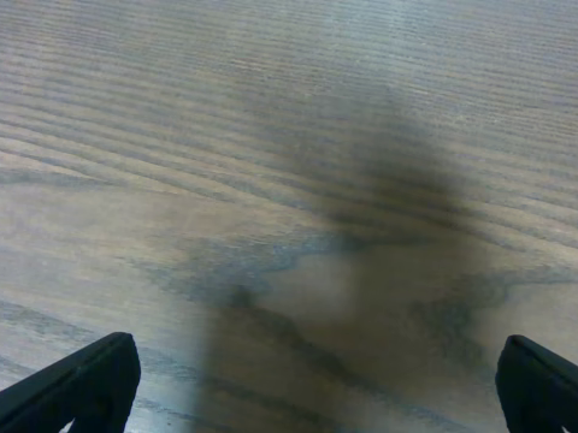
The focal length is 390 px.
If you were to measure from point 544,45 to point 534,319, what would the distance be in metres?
0.15

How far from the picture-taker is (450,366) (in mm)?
150

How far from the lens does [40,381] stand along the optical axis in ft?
0.23

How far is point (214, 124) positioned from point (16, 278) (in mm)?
112

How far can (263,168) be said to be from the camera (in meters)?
0.19

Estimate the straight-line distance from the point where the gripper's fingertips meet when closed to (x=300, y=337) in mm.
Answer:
66

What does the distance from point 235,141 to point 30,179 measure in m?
0.10

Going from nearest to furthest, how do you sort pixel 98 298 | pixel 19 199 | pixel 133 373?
1. pixel 133 373
2. pixel 98 298
3. pixel 19 199

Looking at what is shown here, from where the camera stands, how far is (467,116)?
0.19 m

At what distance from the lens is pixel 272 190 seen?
18.3 cm

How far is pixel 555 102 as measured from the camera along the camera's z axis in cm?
18.9

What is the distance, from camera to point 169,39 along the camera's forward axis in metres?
0.22

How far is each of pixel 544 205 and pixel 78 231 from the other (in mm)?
213

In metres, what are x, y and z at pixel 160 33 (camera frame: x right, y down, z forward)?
(-0.071, -0.103, 0.223)

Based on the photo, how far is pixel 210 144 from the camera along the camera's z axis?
19.4cm

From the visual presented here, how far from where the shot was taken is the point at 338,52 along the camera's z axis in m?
0.21

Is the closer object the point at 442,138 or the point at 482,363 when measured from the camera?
the point at 482,363

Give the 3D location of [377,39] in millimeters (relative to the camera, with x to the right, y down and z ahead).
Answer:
(49, -97, 211)

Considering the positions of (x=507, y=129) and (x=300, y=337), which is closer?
(x=300, y=337)

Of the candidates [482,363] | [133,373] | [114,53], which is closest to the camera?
[133,373]

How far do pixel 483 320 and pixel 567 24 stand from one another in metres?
0.17

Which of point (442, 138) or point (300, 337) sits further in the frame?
point (442, 138)

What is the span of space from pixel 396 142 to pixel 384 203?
0.109 ft

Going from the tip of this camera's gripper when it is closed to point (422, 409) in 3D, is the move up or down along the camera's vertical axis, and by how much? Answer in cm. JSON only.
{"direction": "down", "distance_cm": 4.0}

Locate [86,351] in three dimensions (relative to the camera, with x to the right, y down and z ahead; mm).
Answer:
(-42, 28, 84)

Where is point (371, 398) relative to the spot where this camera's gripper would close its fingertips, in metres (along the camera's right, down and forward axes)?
(0.027, 0.037, 0.054)

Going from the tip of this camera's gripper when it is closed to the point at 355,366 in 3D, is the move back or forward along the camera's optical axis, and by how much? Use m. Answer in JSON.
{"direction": "forward", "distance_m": 0.058}
